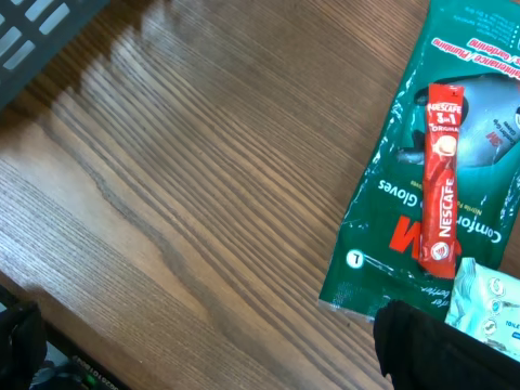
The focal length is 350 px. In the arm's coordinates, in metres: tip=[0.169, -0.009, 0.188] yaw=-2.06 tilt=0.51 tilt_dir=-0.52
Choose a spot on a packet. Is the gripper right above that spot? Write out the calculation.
Packet: at (488, 49)
Where the gripper would land: (210, 248)
Error right in the picture: about 0.227 m
Error up in the picture: about 0.166 m
Picture right, in the arm's axes = (cos(yaw), sin(yaw)) = (cos(-2.06), sin(-2.06)) = (-0.470, -0.883)
Picture up, in the arm's axes = (-sin(yaw), cos(yaw)) = (0.883, -0.470)
Move = error right * picture right + error up * picture up = 0.227 * (-0.470, -0.883) + 0.166 * (0.883, -0.470) = (0.040, -0.278) m
New position = tip + move = (0.169, -0.009) + (0.040, -0.278) = (0.209, -0.287) m
Length of the move = sqrt(0.040^2 + (-0.278)^2) = 0.281 m
Lined up (within 0.02 m)? 0.281 >= 0.02, so no
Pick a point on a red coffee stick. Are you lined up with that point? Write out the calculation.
Red coffee stick: at (444, 108)
Where the gripper would land: (210, 248)
Error right in the picture: about 0.188 m
Error up in the picture: about 0.115 m
Picture right, in the arm's axes = (cos(yaw), sin(yaw)) = (cos(-2.06), sin(-2.06)) = (-0.470, -0.883)
Picture up, in the arm's axes = (-sin(yaw), cos(yaw)) = (0.883, -0.470)
Move = error right * picture right + error up * picture up = 0.188 * (-0.470, -0.883) + 0.115 * (0.883, -0.470) = (0.013, -0.220) m
New position = tip + move = (0.169, -0.009) + (0.013, -0.220) = (0.182, -0.229) m
Length of the move = sqrt(0.013^2 + (-0.220)^2) = 0.220 m
Lined up (within 0.02 m)? 0.220 >= 0.02, so no
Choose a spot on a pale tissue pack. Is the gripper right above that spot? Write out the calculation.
Pale tissue pack: at (504, 310)
Where the gripper would land: (210, 248)
Error right in the picture: about 0.224 m
Error up in the picture: about -0.043 m
Picture right, in the arm's axes = (cos(yaw), sin(yaw)) = (cos(-2.06), sin(-2.06)) = (-0.470, -0.883)
Picture up, in the arm's axes = (-sin(yaw), cos(yaw)) = (0.883, -0.470)
Move = error right * picture right + error up * picture up = 0.224 * (-0.470, -0.883) + (-0.043) * (0.883, -0.470) = (-0.143, -0.178) m
New position = tip + move = (0.169, -0.009) + (-0.143, -0.178) = (0.026, -0.187) m
Length of the move = sqrt((-0.143)^2 + (-0.178)^2) = 0.228 m
Lined up (within 0.02 m)? 0.228 >= 0.02, so no
